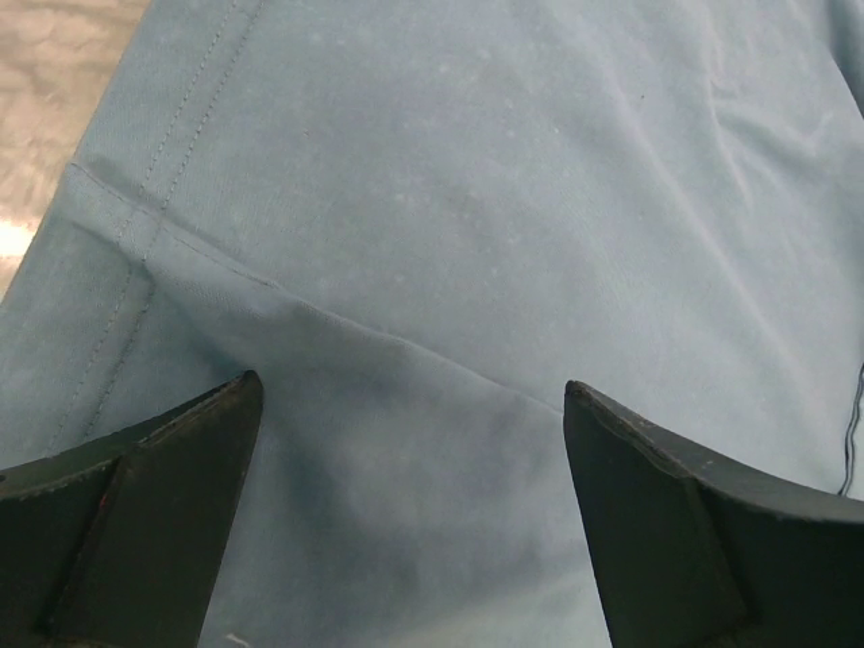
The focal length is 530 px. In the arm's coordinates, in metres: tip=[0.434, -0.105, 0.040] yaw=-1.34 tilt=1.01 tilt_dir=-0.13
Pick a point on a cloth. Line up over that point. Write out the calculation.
Cloth: at (427, 215)
Where the gripper would land: (374, 383)
Gap right in the picture ≈ 0.017 m
Gap up in the picture ≈ 0.057 m
Picture right, in the arm's axes = (cos(yaw), sin(yaw)) = (cos(-1.34), sin(-1.34)) = (0.229, -0.973)
Picture up, in the arm's axes = (-sin(yaw), cos(yaw)) = (0.973, 0.229)
Move = gap right * picture right + gap up * picture up = 0.017 * (0.229, -0.973) + 0.057 * (0.973, 0.229) = (0.059, -0.003) m
Goal = tip + move = (0.434, -0.105) + (0.059, -0.003) = (0.493, -0.108) m
Distance to move = sqrt(0.059^2 + (-0.003)^2) = 0.059 m
Lined up to begin with (within 0.02 m)? 0.059 >= 0.02, so no
